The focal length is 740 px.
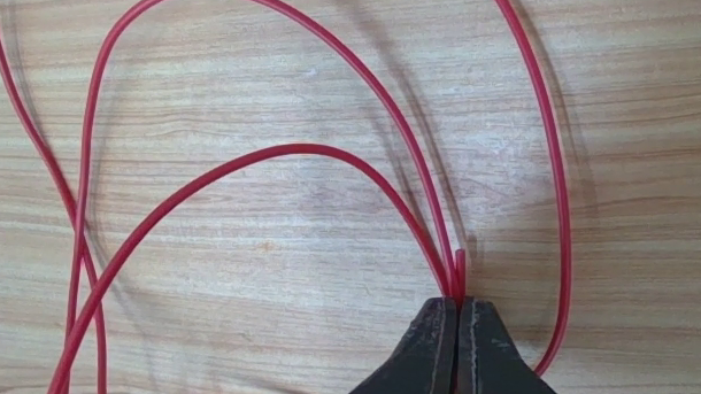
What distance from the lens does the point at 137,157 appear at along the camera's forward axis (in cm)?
17.6

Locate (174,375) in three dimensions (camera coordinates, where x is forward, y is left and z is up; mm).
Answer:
(196, 44, -46)

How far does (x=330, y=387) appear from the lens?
0.174 meters

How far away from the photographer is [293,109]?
15.3cm

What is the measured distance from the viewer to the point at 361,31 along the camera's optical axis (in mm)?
141

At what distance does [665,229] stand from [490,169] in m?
0.034

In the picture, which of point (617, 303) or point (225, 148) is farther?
point (225, 148)

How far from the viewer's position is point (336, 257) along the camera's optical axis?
6.33 inches

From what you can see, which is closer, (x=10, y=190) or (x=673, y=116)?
(x=673, y=116)

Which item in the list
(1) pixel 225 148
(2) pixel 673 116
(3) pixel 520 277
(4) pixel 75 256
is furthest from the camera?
(4) pixel 75 256

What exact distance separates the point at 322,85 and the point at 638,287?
0.072m

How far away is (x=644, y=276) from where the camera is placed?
130mm

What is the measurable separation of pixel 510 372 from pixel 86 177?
0.403 ft

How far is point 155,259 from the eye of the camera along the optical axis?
18.5 centimetres

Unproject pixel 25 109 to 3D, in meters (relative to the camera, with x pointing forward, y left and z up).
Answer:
(0.187, 0.075, 0.020)

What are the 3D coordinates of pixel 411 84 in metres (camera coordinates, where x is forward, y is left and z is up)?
(0.140, -0.012, 0.021)

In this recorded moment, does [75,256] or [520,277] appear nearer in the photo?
[520,277]

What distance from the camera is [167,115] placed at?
168mm

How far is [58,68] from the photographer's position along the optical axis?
17.8 centimetres

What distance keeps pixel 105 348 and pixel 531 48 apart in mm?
138

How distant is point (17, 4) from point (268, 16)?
64 millimetres

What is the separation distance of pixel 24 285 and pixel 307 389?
85 mm

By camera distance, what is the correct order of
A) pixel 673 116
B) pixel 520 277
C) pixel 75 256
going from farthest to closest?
pixel 75 256 > pixel 520 277 > pixel 673 116
